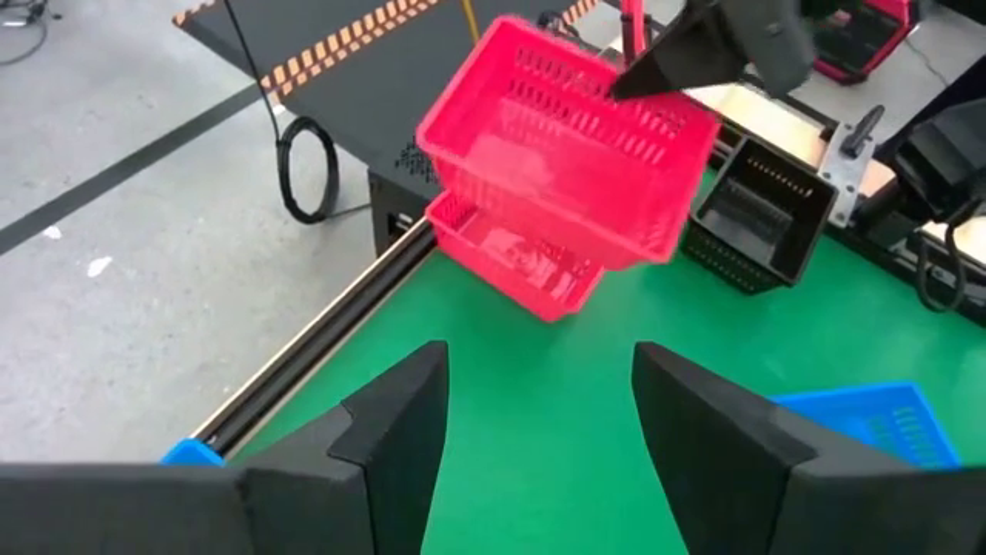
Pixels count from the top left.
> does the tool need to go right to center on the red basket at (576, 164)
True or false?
true
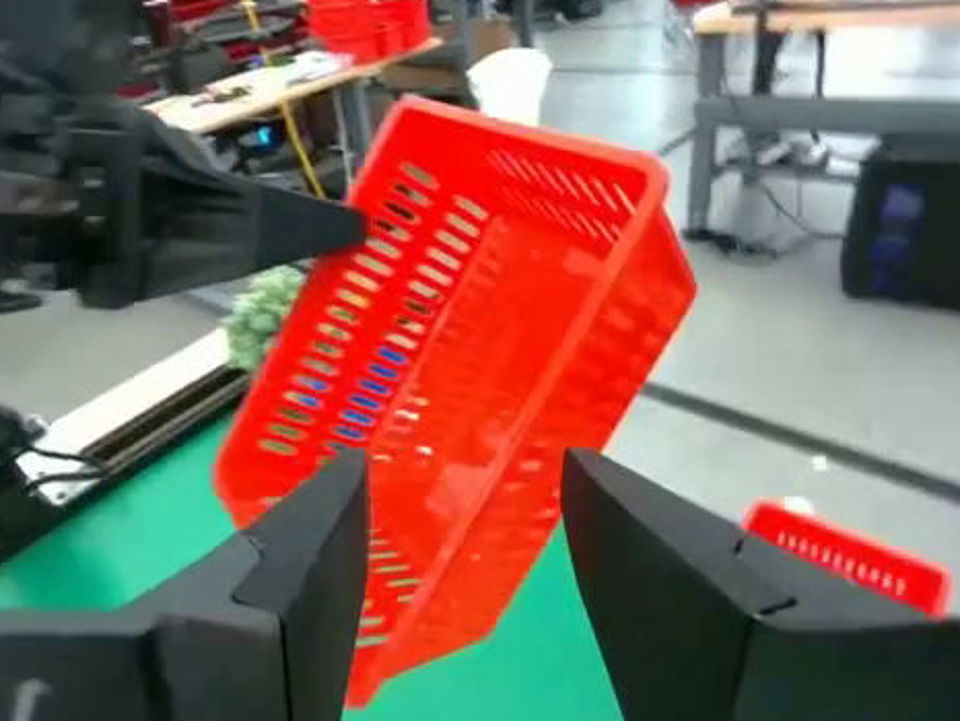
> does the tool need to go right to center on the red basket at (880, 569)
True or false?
true
